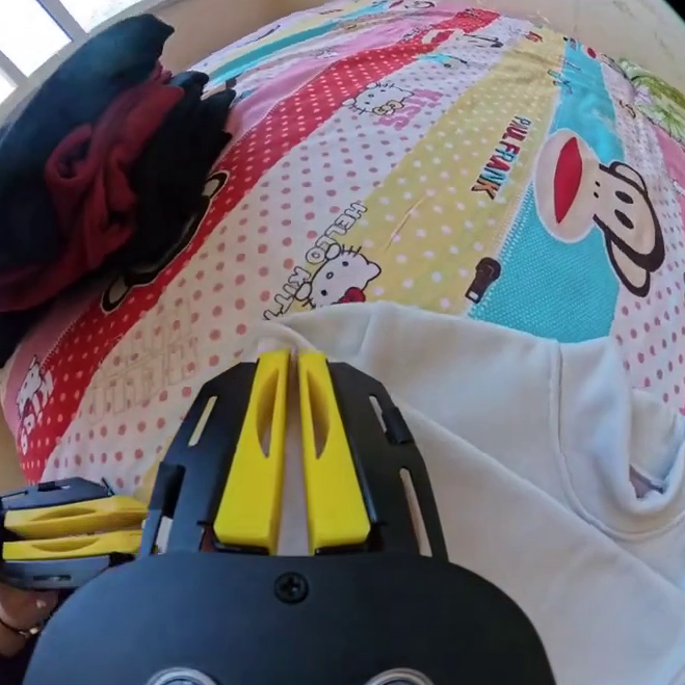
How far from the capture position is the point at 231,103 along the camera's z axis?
388 mm

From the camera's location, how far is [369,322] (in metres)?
0.186

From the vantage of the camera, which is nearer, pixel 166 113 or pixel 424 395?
pixel 424 395

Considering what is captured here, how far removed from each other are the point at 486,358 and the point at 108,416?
0.306m

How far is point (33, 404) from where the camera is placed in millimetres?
215

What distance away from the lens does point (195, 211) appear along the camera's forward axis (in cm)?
28.9

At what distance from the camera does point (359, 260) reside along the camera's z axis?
229 mm

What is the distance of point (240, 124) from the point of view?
0.352 metres

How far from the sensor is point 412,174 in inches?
10.14

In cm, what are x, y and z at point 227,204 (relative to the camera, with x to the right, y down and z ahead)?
(-11.9, -15.2, 28.0)

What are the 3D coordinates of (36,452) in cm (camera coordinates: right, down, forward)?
(-33.6, 12.0, 19.1)

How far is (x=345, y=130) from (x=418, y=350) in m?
0.279

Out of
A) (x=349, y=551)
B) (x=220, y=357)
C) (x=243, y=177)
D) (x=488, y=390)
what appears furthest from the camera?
(x=243, y=177)

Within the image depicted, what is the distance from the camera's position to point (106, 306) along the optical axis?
0.832 feet

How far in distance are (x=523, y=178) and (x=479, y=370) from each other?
21.9 centimetres

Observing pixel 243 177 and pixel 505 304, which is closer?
pixel 505 304

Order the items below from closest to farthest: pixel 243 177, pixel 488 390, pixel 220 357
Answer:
pixel 488 390 < pixel 220 357 < pixel 243 177

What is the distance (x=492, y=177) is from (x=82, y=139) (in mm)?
388

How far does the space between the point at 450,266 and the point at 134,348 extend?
28.4 centimetres

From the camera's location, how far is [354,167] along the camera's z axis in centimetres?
26.9

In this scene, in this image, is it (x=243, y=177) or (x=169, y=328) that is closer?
(x=169, y=328)

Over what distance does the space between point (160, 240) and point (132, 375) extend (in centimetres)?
14.5

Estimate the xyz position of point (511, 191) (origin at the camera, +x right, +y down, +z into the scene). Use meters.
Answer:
(0.167, -0.144, 0.240)
